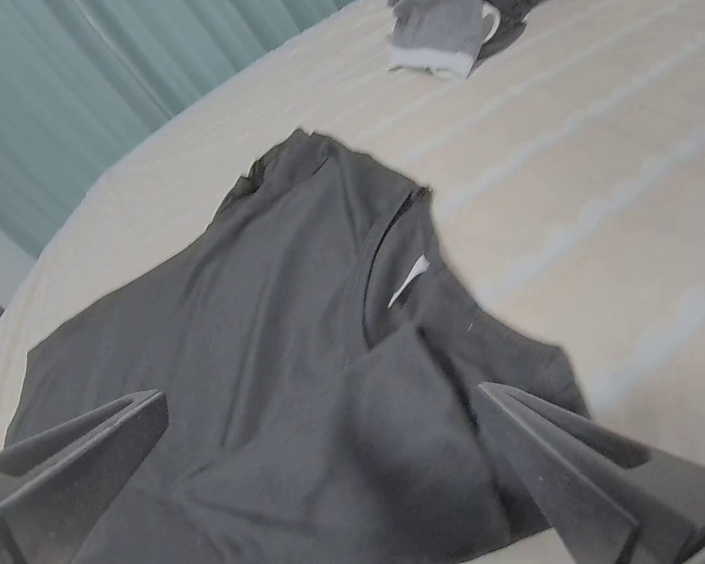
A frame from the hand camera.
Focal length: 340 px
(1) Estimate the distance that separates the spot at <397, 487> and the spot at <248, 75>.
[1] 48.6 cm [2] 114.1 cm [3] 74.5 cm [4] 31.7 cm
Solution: 2
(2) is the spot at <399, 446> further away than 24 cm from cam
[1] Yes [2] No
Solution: 2
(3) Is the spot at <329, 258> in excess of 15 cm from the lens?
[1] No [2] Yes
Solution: 2
